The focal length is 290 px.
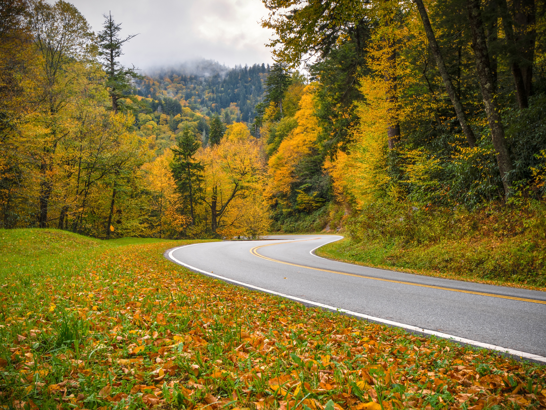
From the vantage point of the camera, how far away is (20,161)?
455 inches

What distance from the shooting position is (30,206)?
19.3 m

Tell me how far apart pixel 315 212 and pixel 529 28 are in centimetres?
2940

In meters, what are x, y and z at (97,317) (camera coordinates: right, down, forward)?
(-2.42, 1.55, 4.02)

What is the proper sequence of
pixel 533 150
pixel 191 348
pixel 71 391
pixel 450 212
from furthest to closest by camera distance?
pixel 450 212 → pixel 533 150 → pixel 191 348 → pixel 71 391

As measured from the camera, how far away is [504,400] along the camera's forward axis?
7.77 feet

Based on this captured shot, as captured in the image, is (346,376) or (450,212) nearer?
(346,376)

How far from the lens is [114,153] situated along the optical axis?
2306cm

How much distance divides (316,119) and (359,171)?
581 inches

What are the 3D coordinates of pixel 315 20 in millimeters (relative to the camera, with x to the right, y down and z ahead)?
(1353, -5804, 9007)

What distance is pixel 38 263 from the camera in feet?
33.5

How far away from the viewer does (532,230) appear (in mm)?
8619

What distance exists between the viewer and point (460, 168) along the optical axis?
12426 mm

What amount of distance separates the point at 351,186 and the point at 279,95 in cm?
3057

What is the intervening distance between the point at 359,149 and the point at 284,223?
2370 centimetres

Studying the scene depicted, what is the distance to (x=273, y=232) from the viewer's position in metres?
43.3

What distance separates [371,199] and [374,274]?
11.3 metres

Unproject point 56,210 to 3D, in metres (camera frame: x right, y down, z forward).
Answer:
(-16.76, 0.44, 22.65)

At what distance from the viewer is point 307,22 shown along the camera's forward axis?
904 centimetres

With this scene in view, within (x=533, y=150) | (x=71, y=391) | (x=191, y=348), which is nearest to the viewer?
(x=71, y=391)

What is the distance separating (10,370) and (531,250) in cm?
1142

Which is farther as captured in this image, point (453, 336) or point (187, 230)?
point (187, 230)

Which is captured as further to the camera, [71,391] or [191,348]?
[191,348]
